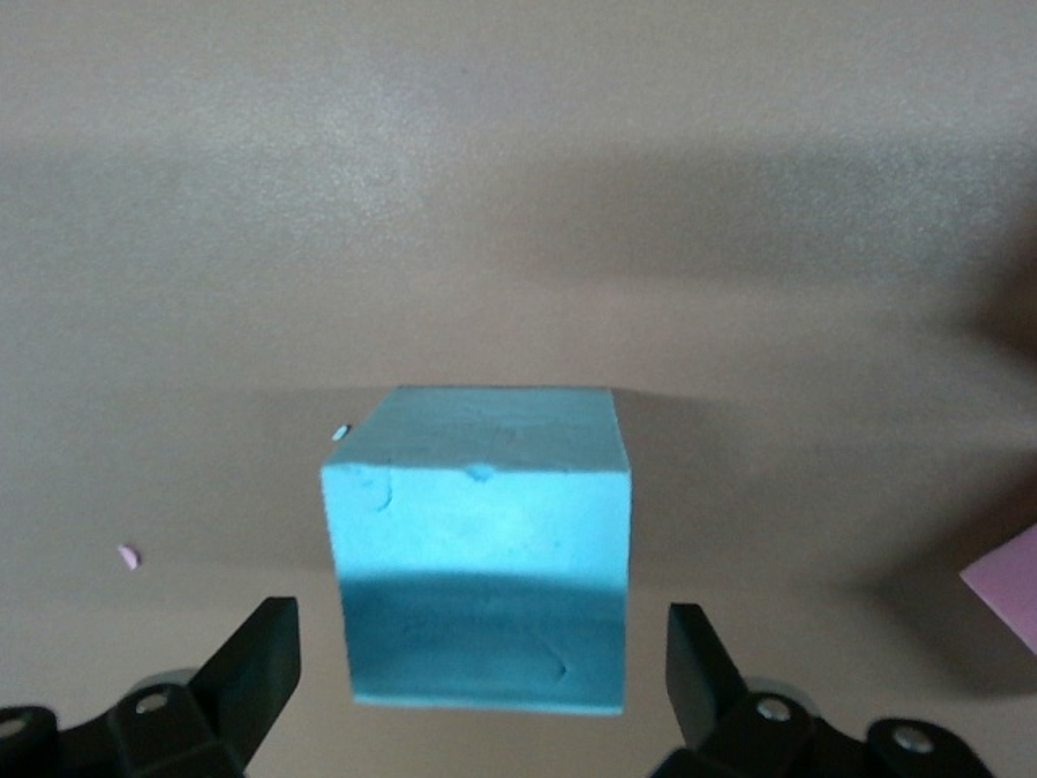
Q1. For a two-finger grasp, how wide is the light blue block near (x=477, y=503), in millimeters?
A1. 61 mm.

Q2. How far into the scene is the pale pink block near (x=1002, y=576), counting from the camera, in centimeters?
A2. 17.6 cm.

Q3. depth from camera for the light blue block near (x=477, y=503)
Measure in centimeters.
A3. 12.6 cm.

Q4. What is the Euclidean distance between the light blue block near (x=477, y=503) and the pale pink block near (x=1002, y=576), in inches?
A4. 6.1 in.

